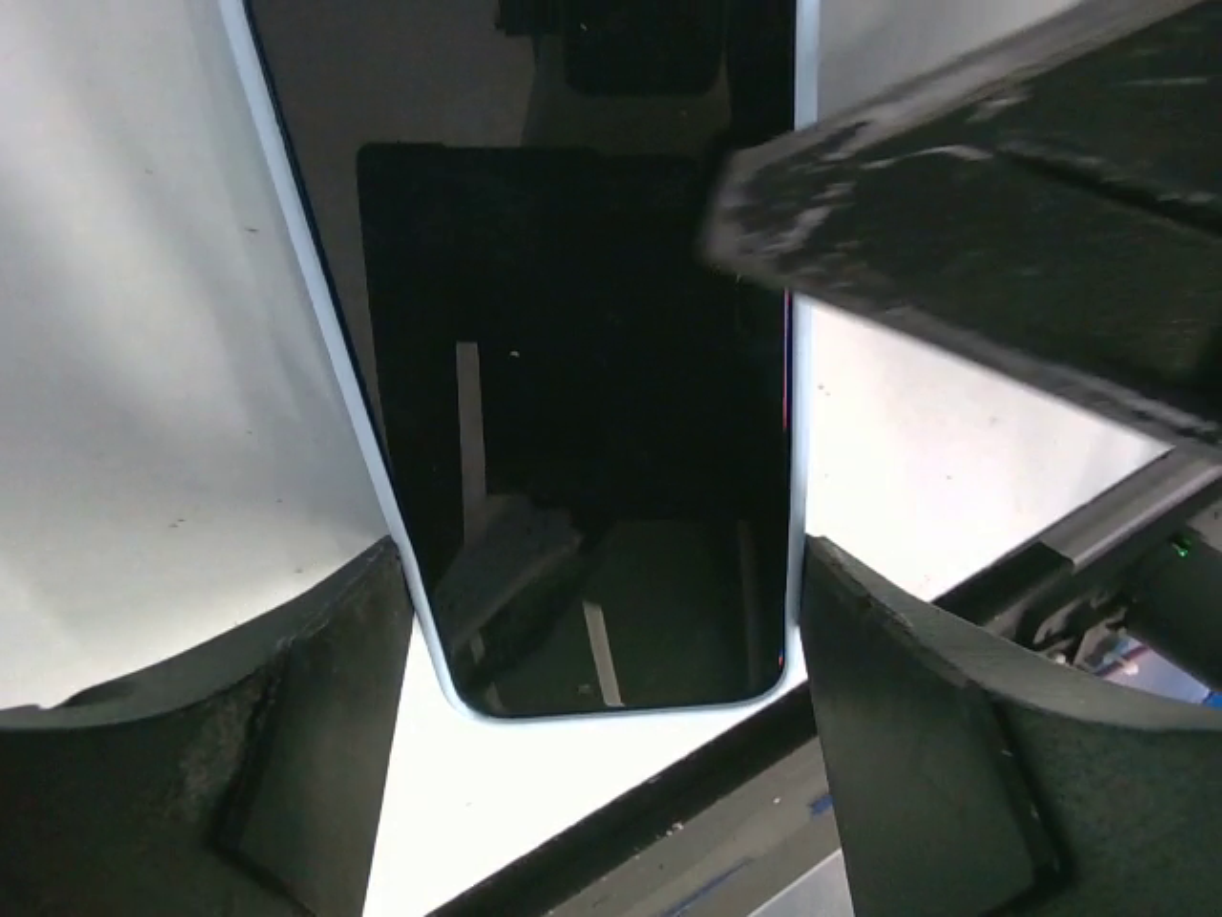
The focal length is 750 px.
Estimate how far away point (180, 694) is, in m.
0.074
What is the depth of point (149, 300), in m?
0.111
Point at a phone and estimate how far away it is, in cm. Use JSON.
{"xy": [583, 390], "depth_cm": 12.1}
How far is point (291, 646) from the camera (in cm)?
9.0
